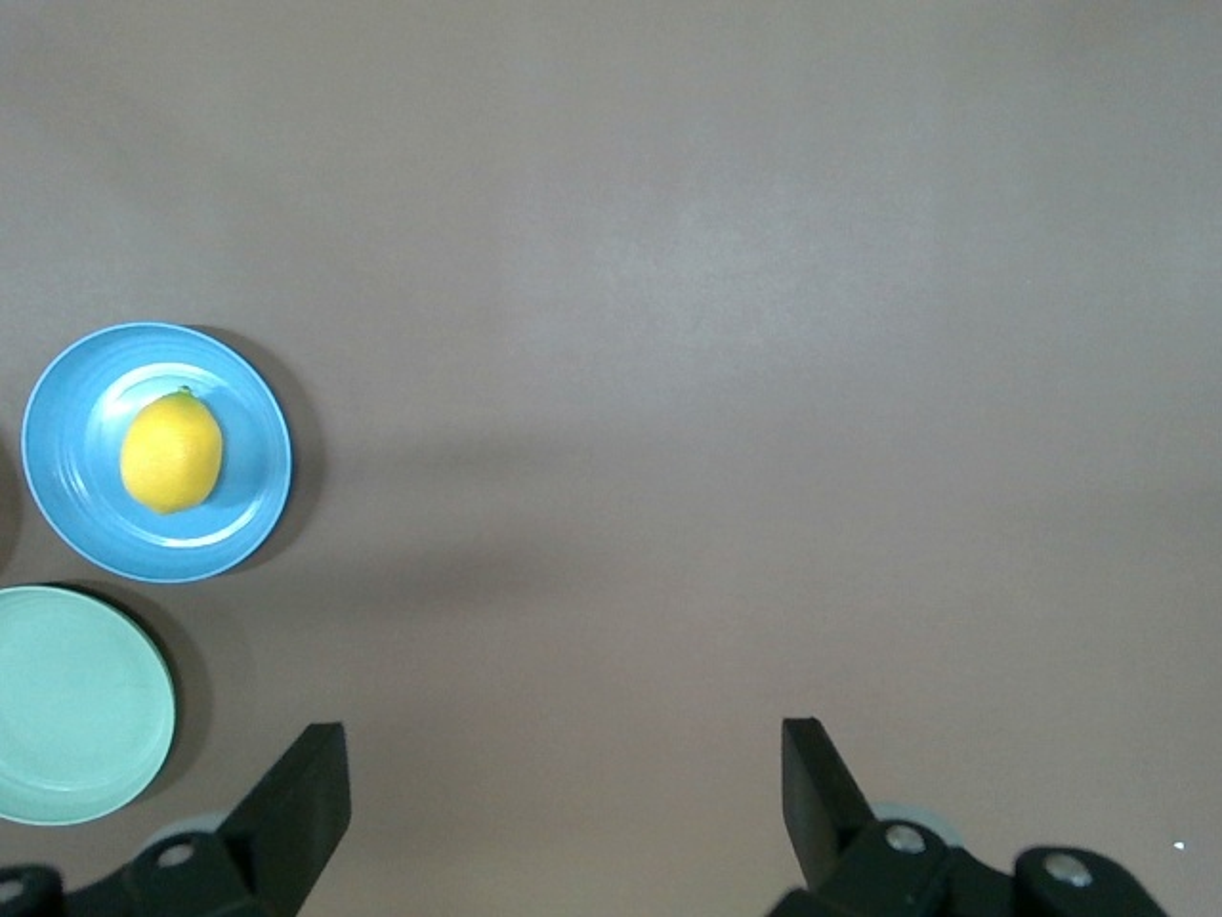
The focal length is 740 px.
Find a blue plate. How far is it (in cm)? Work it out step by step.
Position in the image: (79, 476)
Edges: (21, 452), (293, 452)
Size in the image = 293 - 21 = 272 px
True size ≈ 20.0 cm
Depth = focal length · true size / size in the image = 740 · 20.0 / 272 = 54.4 cm
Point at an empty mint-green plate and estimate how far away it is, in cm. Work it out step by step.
Position in the image: (79, 705)
Edges: (88, 597), (88, 820)
Size in the image = 820 - 597 = 223 px
True size ≈ 18.2 cm
Depth = focal length · true size / size in the image = 740 · 18.2 / 223 = 60.4 cm
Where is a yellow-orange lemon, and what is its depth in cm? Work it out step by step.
Position in the image: (170, 451)
Edges: (171, 394), (171, 512)
Size in the image = 512 - 394 = 118 px
True size ≈ 8.5 cm
Depth = focal length · true size / size in the image = 740 · 8.5 / 118 = 53.3 cm
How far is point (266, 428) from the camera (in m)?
0.56
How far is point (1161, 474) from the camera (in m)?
0.59
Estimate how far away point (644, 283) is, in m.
0.56
